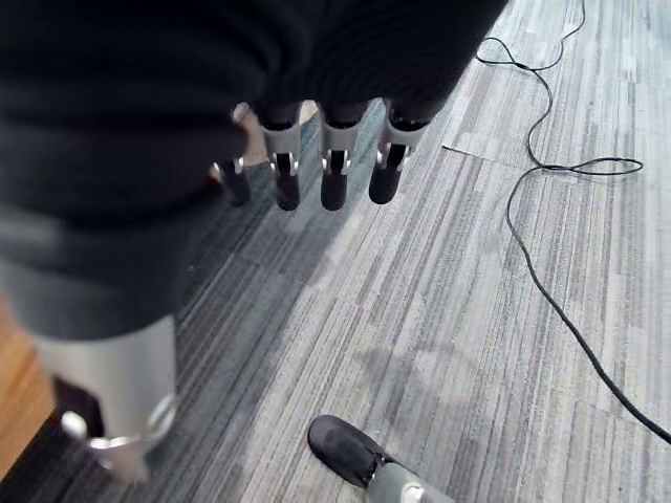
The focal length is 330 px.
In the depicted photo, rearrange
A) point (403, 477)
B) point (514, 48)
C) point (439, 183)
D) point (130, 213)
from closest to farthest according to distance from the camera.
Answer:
1. point (130, 213)
2. point (403, 477)
3. point (439, 183)
4. point (514, 48)

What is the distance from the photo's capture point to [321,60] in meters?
0.071

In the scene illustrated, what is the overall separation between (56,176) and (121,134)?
1.2cm

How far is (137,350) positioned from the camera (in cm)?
7.8

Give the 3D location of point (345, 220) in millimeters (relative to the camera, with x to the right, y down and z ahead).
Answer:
(38, -110, 720)

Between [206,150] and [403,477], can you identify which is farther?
[403,477]

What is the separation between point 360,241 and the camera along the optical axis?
2.277ft

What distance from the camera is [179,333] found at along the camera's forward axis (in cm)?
59.8

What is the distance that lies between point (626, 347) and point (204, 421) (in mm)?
728

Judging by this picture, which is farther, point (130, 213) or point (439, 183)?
point (439, 183)

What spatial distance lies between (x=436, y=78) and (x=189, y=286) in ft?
2.096

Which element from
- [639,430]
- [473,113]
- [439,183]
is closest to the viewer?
[639,430]

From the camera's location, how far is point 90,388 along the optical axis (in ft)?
0.253

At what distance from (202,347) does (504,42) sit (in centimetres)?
122.4

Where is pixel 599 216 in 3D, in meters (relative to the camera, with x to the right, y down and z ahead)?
(0.580, -0.116, 0.707)

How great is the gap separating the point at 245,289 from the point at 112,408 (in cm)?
56.8

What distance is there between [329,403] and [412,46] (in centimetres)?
54.6

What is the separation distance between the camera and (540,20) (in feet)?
3.539

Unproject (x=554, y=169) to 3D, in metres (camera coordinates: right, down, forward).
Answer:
(0.530, -0.238, 0.775)

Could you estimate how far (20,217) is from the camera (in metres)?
0.055

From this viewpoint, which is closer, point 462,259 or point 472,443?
point 472,443

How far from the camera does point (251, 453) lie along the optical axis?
0.516 m

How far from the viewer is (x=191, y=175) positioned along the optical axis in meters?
0.066
